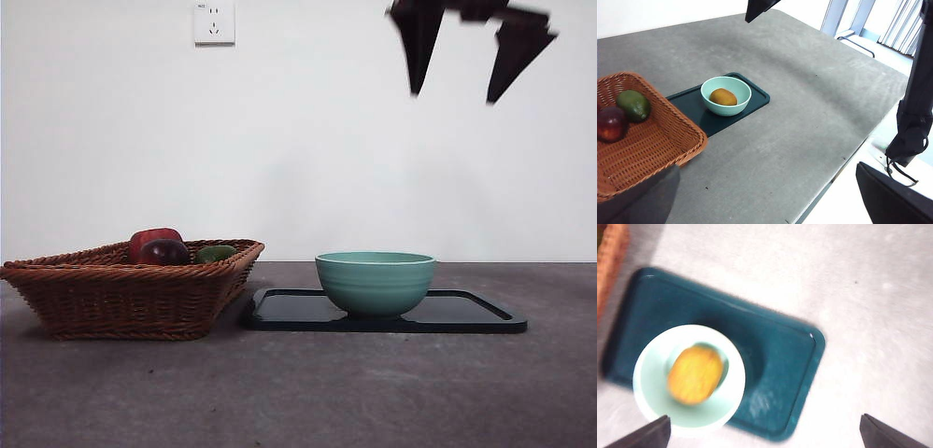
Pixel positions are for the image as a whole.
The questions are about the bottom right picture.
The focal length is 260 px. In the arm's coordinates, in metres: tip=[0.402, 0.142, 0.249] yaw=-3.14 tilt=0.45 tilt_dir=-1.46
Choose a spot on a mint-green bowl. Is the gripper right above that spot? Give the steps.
Mint-green bowl: at (652, 396)
Where the gripper would land: (773, 396)
Offset right in the image ≈ -0.139 m
Offset up in the image ≈ 0.001 m
Image right, in the arm's axes = (cos(yaw), sin(yaw)) = (cos(-3.14), sin(-3.14)) = (-1.000, -0.002)
Image up, in the arm's axes = (-sin(yaw), cos(yaw)) = (0.002, -1.000)
Move = offset right · image right + offset up · image up = -0.139 · (-1.000, -0.002) + 0.001 · (0.002, -1.000) = (0.139, -0.001) m
Goal = tip + move = (0.402, 0.142) + (0.139, -0.001) = (0.541, 0.141) m
Distance to move = √(0.139² + (-0.001)²) = 0.139 m
Lined up (within 0.02 m)? 0.139 ≥ 0.02, so no
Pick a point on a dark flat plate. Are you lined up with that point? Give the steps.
Dark flat plate: at (773, 356)
Where the gripper would land: (773, 396)
Offset right in the image ≈ -0.001 m
Offset up in the image ≈ 0.053 m
Image right, in the arm's axes = (cos(yaw), sin(yaw)) = (cos(-3.14), sin(-3.14)) = (-1.000, -0.002)
Image up, in the arm's axes = (-sin(yaw), cos(yaw)) = (0.002, -1.000)
Move = offset right · image right + offset up · image up = -0.001 · (-1.000, -0.002) + 0.053 · (0.002, -1.000) = (0.001, -0.053) m
Goal = tip + move = (0.402, 0.142) + (0.001, -0.053) = (0.403, 0.089) m
Distance to move = √(0.001² + (-0.053)²) = 0.053 m
Lined up (within 0.02 m)? 0.053 ≥ 0.02, so no
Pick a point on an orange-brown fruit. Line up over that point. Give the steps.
Orange-brown fruit: at (695, 374)
Where the gripper would land: (773, 396)
Offset right in the image ≈ -0.089 m
Offset up in the image ≈ 0.027 m
Image right, in the arm's axes = (cos(yaw), sin(yaw)) = (cos(-3.14), sin(-3.14)) = (-1.000, -0.002)
Image up, in the arm's axes = (-sin(yaw), cos(yaw)) = (0.002, -1.000)
Move = offset right · image right + offset up · image up = -0.089 · (-1.000, -0.002) + 0.027 · (0.002, -1.000) = (0.089, -0.027) m
Goal = tip + move = (0.402, 0.142) + (0.089, -0.027) = (0.491, 0.115) m
Distance to move = √(0.089² + (-0.027)²) = 0.093 m
Already lined up (within 0.02 m)? 0.093 ≥ 0.02, so no
